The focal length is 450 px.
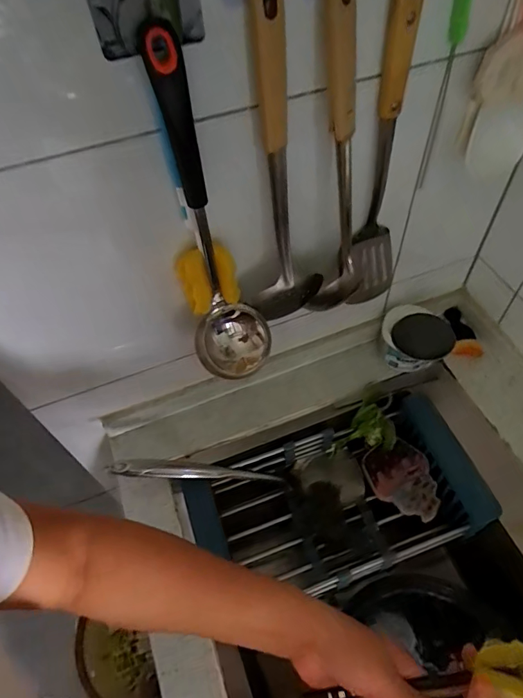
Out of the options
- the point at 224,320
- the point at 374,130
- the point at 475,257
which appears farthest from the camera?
the point at 475,257

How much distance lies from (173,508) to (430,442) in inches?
14.86

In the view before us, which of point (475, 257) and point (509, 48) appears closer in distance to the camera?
point (509, 48)

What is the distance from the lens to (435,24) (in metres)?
0.385

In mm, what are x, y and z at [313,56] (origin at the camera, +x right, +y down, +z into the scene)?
(42, -236, 365)

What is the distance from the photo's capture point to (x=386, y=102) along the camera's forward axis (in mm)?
414

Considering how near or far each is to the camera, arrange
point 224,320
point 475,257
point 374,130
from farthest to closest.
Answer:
point 475,257
point 224,320
point 374,130

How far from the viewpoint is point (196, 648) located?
49.1 cm

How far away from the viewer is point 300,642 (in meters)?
0.351

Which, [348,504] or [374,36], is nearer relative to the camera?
[374,36]

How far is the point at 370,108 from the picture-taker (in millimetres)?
413

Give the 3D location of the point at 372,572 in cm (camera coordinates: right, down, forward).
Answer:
(14.8, 29.6, 60.0)

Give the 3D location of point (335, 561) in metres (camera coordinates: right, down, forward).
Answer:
(0.102, 0.293, 0.623)

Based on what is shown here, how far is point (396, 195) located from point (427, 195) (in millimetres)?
45

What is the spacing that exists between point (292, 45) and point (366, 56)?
0.072m

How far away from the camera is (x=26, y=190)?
1.218 ft

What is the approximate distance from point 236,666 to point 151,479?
0.251 m

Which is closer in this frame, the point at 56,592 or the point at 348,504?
the point at 56,592

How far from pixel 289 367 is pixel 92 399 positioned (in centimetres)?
29.0

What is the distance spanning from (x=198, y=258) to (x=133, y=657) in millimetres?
949

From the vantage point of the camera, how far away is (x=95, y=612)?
35.8 cm

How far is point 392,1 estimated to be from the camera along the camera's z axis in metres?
0.352

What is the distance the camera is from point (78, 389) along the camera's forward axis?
58.1 cm
